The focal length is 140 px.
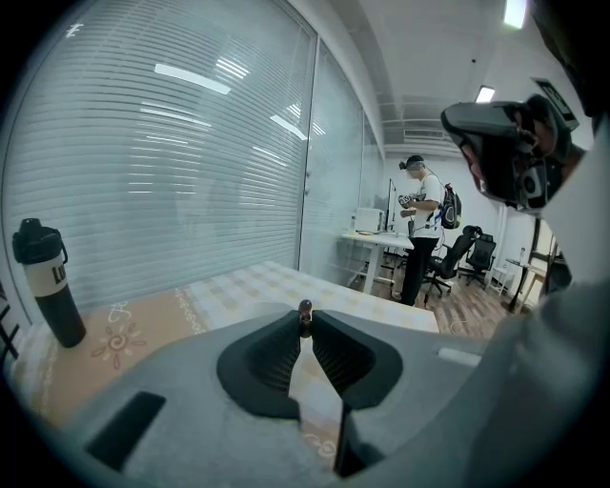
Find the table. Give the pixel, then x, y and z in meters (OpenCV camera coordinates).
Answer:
(239, 286), at (-0.191, 0.127, 0.386)

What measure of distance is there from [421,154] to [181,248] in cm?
465.8

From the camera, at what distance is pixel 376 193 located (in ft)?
8.442

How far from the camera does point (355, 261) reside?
6.681 feet

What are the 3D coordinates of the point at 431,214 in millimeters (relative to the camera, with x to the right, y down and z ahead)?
(1182, -261, 1091)

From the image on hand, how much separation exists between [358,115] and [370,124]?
0.606m

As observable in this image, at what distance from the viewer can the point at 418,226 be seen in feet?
3.924

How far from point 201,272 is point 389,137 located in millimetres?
4313

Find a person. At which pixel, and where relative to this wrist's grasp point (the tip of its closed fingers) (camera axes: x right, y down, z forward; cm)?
(418, 233), offset (110.0, -13.8, 108.8)

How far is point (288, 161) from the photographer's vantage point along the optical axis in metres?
0.615

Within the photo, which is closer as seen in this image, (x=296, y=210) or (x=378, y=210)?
(x=296, y=210)

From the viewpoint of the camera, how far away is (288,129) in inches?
22.27

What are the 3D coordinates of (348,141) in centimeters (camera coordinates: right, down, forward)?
(38.8, -92.4, 112.6)

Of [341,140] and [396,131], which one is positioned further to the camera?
[396,131]

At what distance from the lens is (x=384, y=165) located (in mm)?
3269

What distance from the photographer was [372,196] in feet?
7.528

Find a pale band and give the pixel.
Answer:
[46, 280]

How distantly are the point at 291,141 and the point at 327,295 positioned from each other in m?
0.675

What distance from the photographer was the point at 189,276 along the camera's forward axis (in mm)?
361
